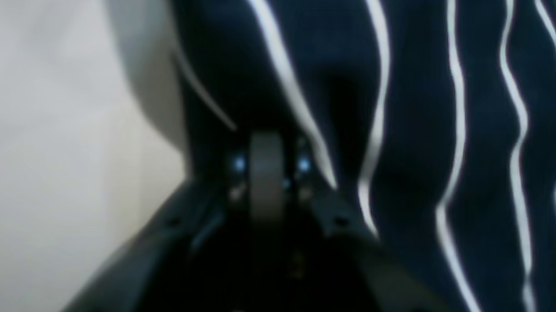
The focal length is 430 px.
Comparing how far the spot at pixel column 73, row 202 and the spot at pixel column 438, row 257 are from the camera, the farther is the spot at pixel column 438, row 257.
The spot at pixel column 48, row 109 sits 0.11 metres from the camera.
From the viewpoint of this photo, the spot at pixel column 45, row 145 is 0.11 metres away.
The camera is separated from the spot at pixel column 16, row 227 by 0.11 metres.
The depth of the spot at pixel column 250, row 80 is 0.11 metres.
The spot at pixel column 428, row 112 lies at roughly 0.14 metres from the camera.
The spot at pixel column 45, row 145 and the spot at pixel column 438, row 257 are 0.13 metres apart.
